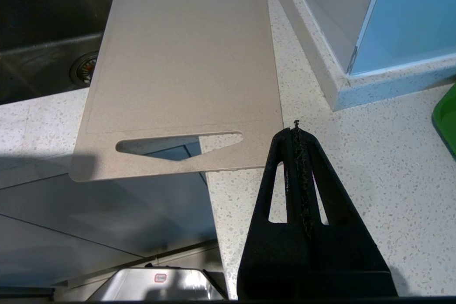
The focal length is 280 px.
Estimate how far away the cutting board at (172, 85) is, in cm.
36.8
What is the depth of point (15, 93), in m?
0.654
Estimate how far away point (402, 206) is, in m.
0.299
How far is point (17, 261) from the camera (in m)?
0.619
